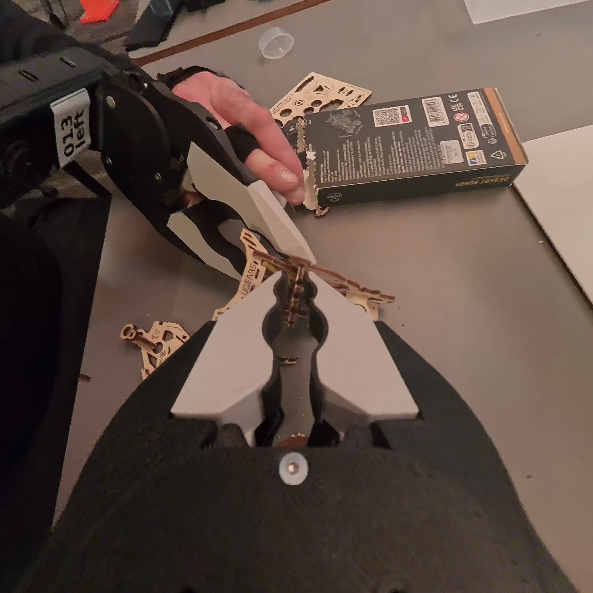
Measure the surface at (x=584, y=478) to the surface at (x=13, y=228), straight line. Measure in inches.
roughly 19.1 inches
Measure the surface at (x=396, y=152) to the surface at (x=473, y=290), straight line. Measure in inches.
roughly 5.0 inches
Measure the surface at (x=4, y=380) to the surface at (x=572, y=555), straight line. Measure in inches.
roughly 15.3 inches
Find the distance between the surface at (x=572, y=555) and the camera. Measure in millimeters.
roughly 125 millimeters
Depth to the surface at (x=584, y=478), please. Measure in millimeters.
roughly 135 millimeters
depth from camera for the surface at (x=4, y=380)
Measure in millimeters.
roughly 201 millimeters
